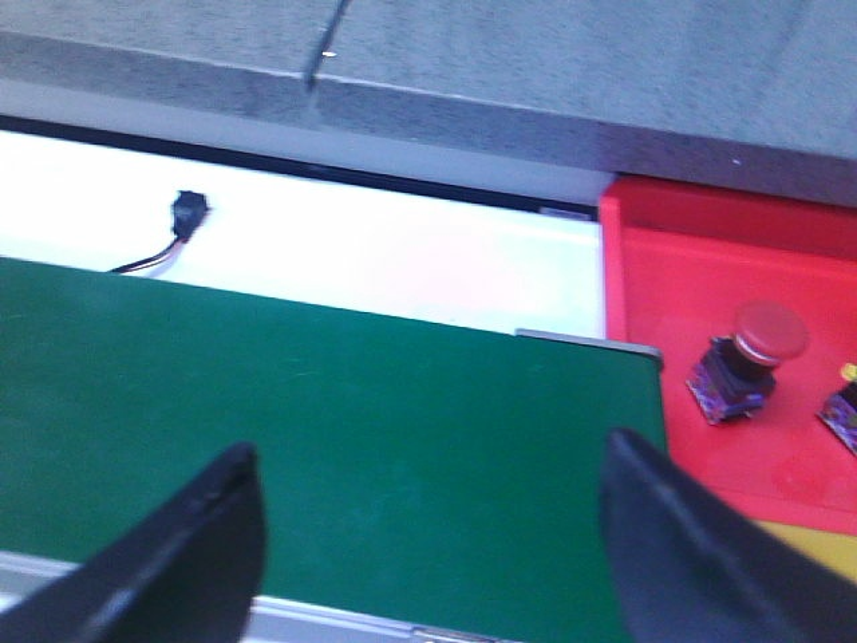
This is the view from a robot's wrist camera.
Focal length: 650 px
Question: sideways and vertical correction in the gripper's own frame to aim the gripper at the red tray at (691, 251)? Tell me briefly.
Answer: Move the gripper 191 mm right and 58 mm down.

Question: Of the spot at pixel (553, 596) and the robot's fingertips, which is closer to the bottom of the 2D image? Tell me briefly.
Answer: The spot at pixel (553, 596) is closer to the bottom edge than the robot's fingertips.

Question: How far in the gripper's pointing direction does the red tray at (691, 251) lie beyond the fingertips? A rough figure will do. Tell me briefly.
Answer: Looks like 357 mm.

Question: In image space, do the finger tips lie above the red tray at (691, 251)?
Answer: No.

